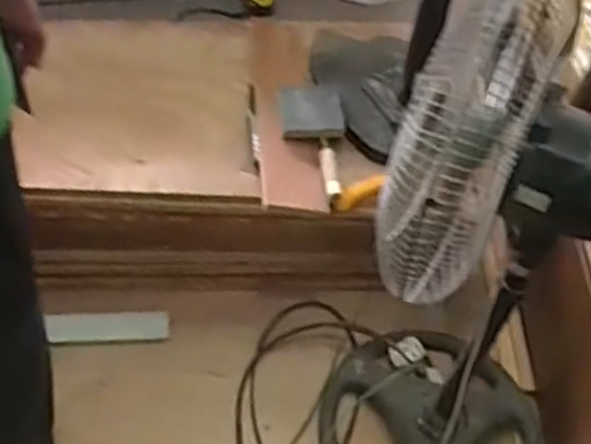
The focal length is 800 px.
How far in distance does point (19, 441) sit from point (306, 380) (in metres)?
0.502

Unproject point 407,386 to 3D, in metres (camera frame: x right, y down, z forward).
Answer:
(0.206, 0.303, 1.462)

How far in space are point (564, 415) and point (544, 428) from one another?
0.074 metres

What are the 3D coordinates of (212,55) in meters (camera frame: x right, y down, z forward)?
(-0.172, -0.345, 1.667)

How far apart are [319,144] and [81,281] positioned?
20.90 inches

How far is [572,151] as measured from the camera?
0.815 m

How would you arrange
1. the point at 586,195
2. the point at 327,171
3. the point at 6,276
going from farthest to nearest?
the point at 327,171 → the point at 6,276 → the point at 586,195

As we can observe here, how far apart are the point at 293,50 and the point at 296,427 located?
72.5cm

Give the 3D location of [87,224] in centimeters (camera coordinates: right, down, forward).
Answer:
(-36.8, 0.4, 142.6)

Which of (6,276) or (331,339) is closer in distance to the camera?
(6,276)

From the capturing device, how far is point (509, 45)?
2.778ft

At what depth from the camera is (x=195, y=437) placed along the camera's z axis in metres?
1.447

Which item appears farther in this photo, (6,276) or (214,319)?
(214,319)

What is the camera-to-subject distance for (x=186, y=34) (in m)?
1.692

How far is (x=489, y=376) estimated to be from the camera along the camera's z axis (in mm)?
1506

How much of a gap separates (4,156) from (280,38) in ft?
2.546

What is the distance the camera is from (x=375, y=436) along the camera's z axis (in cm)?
142.2

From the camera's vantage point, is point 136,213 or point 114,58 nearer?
point 136,213

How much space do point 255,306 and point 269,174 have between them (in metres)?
0.411

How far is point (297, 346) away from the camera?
1506 mm

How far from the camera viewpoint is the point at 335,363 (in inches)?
58.19

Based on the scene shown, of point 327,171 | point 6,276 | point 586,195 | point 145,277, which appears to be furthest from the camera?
point 145,277

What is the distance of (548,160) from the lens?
2.694 feet
